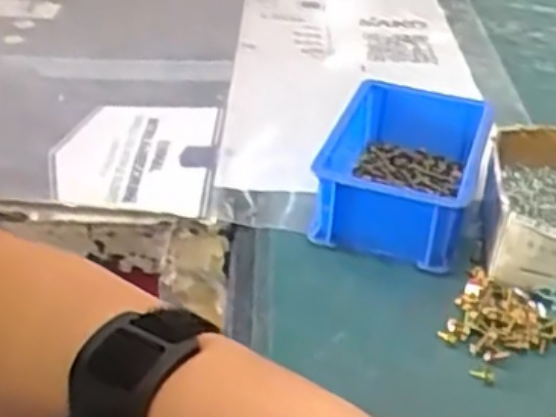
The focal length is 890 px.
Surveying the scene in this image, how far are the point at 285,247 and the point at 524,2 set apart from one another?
528mm

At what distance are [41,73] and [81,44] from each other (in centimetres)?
7.0

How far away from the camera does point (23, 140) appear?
0.66 meters

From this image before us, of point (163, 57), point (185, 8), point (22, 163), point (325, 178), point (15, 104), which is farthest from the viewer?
point (185, 8)

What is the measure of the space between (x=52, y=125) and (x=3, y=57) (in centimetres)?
14.1

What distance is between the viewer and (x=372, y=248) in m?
0.55

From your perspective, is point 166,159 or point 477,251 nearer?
point 477,251

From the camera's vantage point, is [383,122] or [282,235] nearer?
[282,235]

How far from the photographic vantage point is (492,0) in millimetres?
954

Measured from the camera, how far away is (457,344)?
0.49 meters

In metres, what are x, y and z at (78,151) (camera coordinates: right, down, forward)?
(-0.145, -0.041, 0.651)

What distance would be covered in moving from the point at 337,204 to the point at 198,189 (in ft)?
0.36

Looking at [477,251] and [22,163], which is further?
[22,163]

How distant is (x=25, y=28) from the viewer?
82.5cm

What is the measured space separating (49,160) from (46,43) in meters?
0.22

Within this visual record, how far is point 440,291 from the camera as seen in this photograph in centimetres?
52.9

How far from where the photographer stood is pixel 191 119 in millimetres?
693

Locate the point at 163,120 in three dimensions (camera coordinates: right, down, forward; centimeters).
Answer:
(-8.8, -6.7, 68.9)

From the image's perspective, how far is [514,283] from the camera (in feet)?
1.73

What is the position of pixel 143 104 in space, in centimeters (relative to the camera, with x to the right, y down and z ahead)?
(-10.8, -8.4, 72.1)

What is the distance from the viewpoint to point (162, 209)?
59.0cm

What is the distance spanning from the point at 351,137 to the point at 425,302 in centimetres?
16.0

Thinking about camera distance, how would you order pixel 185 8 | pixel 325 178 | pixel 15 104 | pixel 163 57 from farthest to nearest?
pixel 185 8
pixel 163 57
pixel 15 104
pixel 325 178
